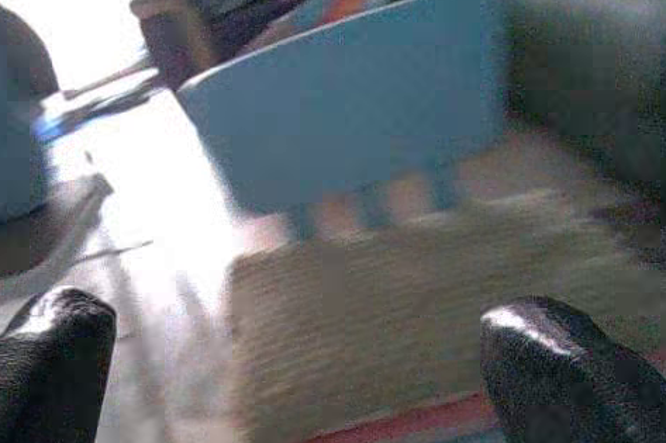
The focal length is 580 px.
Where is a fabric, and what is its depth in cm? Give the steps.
Pixel: (356, 331)
Endpoints: (235, 361), (629, 256)
Apparent size = sqrt((629 - 235)^2 + (361 - 256)^2) = 408 px
Actual size ≈ 43.1 cm
Distance = focal length * actual size / apparent size = 580 * 43.1 / 408 = 61.3 cm
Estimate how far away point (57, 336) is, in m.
0.081
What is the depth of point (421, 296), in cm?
61.3
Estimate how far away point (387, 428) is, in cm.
57.4
